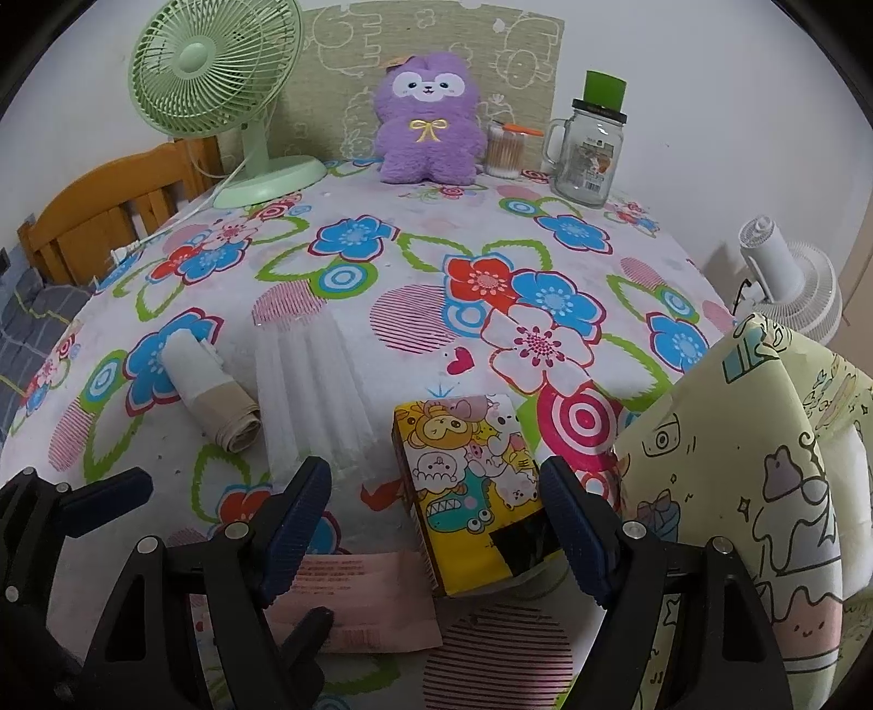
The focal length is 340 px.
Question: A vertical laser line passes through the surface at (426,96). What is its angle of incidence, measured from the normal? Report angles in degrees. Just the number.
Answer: 46

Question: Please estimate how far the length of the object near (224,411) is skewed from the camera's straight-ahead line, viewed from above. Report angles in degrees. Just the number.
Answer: 56

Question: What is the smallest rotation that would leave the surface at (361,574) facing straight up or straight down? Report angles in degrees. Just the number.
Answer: 10

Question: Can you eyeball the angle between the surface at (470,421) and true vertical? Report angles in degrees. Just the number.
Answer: 86

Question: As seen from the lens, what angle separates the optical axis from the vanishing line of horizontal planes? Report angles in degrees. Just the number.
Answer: 47

